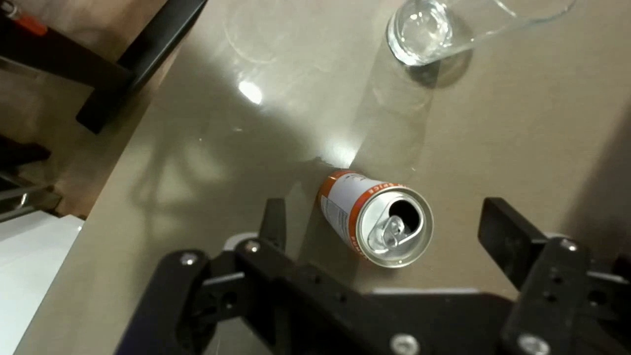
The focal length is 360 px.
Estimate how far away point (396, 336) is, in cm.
7.1
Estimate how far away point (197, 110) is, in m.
0.331
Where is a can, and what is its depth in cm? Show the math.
Position in the image: (376, 218)
Edge pixels: (360, 255), (387, 182)
Size in pixels = sqrt((387 - 360)**2 + (255 - 182)**2) = 78 px
Real size ~ 5.2 cm
Distance = focal length * real size / size in pixels = 360 * 5.2 / 78 = 24.0 cm
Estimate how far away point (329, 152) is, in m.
0.356
